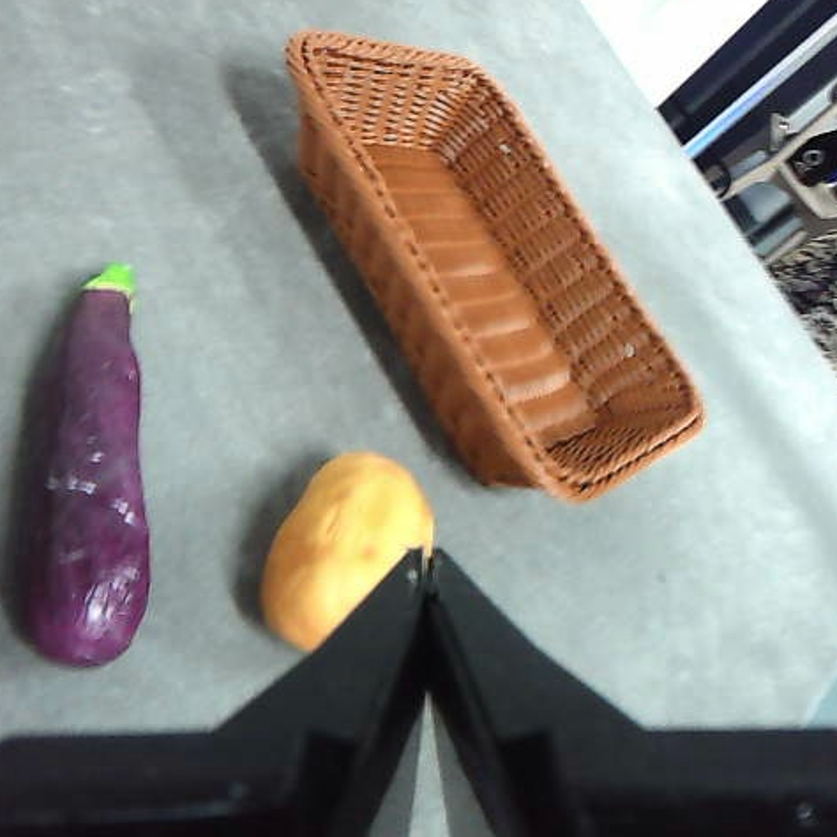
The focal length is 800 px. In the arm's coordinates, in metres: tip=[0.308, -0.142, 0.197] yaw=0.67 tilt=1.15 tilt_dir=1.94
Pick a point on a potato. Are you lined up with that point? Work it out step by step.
Potato: at (362, 511)
Where the gripper would land if lowered straight down: (95, 820)
Offset right in the image ≈ 0.056 m
Offset up in the image ≈ 0.103 m
Image right, in the arm's axes = (cos(yaw), sin(yaw)) = (cos(0.67), sin(0.67)) = (0.784, 0.621)
Image up, in the arm's axes = (-sin(yaw), cos(yaw)) = (-0.621, 0.784)
Move = offset right × image right + offset up × image up = 0.056 × (0.784, 0.621) + 0.103 × (-0.621, 0.784) = (-0.020, 0.116) m
Goal = tip + move = (0.308, -0.142) + (-0.020, 0.116) = (0.288, -0.026) m
Length of the move = √((-0.020)² + 0.116²) = 0.118 m
Lined up (within 0.02 m)? 0.118 ≥ 0.02, so no
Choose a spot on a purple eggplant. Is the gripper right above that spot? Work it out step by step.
Purple eggplant: at (87, 562)
Where the gripper would land if lowered straight down: (95, 820)
Offset right in the image ≈ -0.031 m
Offset up in the image ≈ 0.058 m
Image right, in the arm's axes = (cos(yaw), sin(yaw)) = (cos(0.67), sin(0.67)) = (0.784, 0.621)
Image up, in the arm's axes = (-sin(yaw), cos(yaw)) = (-0.621, 0.784)
Move = offset right × image right + offset up × image up = -0.031 × (0.784, 0.621) + 0.058 × (-0.621, 0.784) = (-0.060, 0.026) m
Goal = tip + move = (0.308, -0.142) + (-0.060, 0.026) = (0.248, -0.116) m
Length of the move = √((-0.060)² + 0.026²) = 0.065 m
Lined up (within 0.02 m)? 0.065 ≥ 0.02, so no
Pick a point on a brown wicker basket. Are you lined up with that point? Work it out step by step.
Brown wicker basket: at (558, 391)
Where the gripper would land if lowered straight down: (95, 820)
Offset right in the image ≈ 0.217 m
Offset up in the image ≈ 0.277 m
Image right, in the arm's axes = (cos(yaw), sin(yaw)) = (cos(0.67), sin(0.67)) = (0.784, 0.621)
Image up, in the arm's axes = (-sin(yaw), cos(yaw)) = (-0.621, 0.784)
Move = offset right × image right + offset up × image up = 0.217 × (0.784, 0.621) + 0.277 × (-0.621, 0.784) = (-0.002, 0.352) m
Goal = tip + move = (0.308, -0.142) + (-0.002, 0.352) = (0.306, 0.210) m
Length of the move = √((-0.002)² + 0.352²) = 0.352 m
Lined up (within 0.02 m)? 0.352 ≥ 0.02, so no
